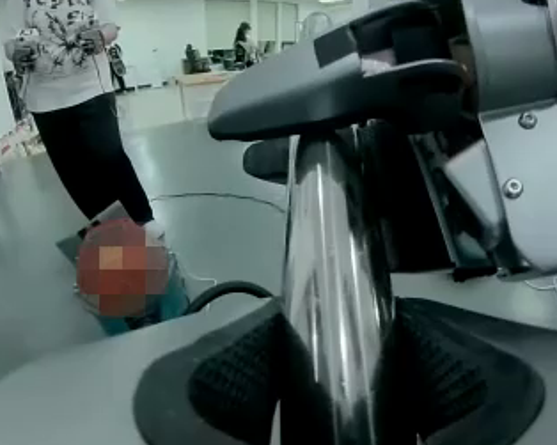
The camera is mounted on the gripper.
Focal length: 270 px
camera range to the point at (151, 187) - 2.0 m.
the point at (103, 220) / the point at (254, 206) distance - 0.9 m.
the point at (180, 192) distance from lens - 1.9 m.
